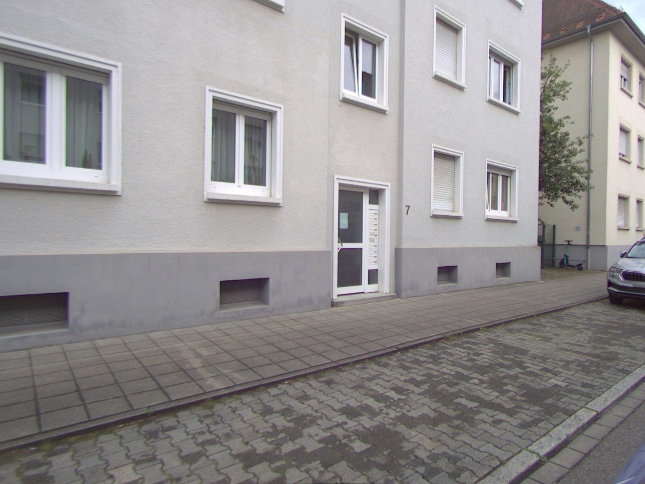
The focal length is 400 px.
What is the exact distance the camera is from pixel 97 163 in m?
5.32

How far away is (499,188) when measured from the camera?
37.3 ft

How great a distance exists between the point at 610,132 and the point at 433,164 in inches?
491

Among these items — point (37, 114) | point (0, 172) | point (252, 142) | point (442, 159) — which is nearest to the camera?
point (0, 172)

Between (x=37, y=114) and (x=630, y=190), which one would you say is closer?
(x=37, y=114)

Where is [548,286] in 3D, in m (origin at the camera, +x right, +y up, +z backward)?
(6.31, -1.20, -10.93)

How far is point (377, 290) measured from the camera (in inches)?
336

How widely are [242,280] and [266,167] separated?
1822 mm

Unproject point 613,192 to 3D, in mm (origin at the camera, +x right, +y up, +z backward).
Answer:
(12613, 2039, -16760)

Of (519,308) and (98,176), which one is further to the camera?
(519,308)

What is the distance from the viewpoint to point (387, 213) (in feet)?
27.6

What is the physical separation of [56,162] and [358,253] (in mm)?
5324

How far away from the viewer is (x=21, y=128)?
16.3ft

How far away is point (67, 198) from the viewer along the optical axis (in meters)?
4.88

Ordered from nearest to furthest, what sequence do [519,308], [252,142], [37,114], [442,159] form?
[37,114], [252,142], [519,308], [442,159]

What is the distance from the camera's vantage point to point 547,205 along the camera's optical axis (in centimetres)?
1846

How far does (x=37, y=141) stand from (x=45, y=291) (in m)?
1.79

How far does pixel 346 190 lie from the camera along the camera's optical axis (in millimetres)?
8029

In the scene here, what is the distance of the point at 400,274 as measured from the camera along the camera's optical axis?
8450mm

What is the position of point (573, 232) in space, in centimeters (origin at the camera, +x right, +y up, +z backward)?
(1138, 42, -1760)

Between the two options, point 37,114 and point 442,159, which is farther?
point 442,159

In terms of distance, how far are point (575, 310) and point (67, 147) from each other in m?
9.26

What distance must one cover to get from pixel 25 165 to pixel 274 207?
3.23 meters
